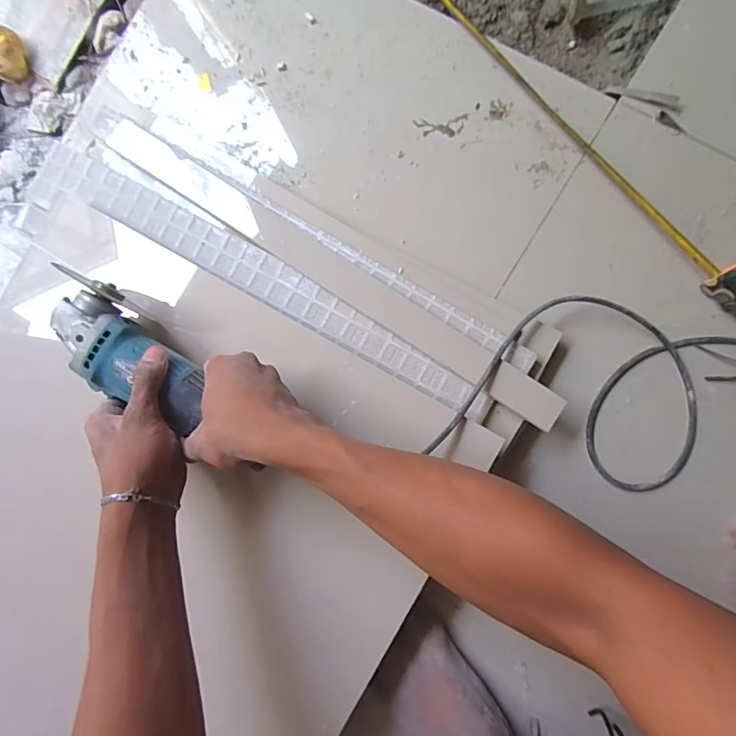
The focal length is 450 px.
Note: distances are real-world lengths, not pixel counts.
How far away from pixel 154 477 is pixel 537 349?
0.399m

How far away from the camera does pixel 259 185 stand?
527 mm

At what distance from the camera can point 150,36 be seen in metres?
0.589

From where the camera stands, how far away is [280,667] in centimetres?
46.1

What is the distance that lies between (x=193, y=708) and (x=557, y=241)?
1.863ft

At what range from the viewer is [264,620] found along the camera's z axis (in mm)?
465

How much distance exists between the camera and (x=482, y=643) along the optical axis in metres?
0.509

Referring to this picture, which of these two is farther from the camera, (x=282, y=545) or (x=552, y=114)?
(x=552, y=114)

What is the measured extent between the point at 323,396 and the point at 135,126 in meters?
0.403

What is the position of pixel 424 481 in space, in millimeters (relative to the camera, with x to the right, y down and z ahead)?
(38, 77, 304)

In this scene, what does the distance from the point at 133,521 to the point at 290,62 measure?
556 mm

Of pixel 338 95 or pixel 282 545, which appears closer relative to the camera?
pixel 282 545

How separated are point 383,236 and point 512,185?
0.163 metres

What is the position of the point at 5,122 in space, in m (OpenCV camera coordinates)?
(-0.573, -0.388, 0.709)

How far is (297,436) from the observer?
1.081ft

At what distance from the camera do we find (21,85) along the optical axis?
69.4cm

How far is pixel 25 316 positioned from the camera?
0.541 m

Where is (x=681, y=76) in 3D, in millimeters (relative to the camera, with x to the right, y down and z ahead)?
(364, -339, 521)

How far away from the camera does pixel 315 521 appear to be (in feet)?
1.555

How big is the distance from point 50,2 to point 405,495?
35.38 inches

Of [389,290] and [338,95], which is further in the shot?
[338,95]
